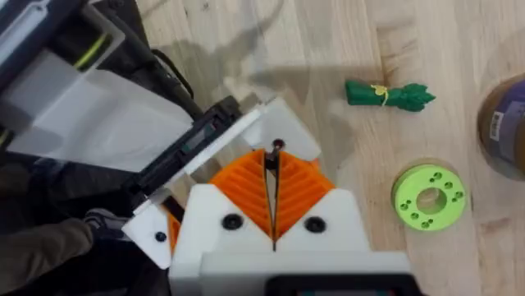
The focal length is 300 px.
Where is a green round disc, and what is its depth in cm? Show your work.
Position in the image: (429, 192)
Opposite edges: (397, 213), (460, 182)
Apparent size = sqrt((460 - 397)^2 + (213 - 182)^2) = 70 px
Actual size: about 8.6 cm
Distance = focal length * actual size / apparent size = 300 * 8.6 / 70 = 36.9 cm
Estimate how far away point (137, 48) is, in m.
0.21
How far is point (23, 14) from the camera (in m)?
0.10
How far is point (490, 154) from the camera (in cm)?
36.6
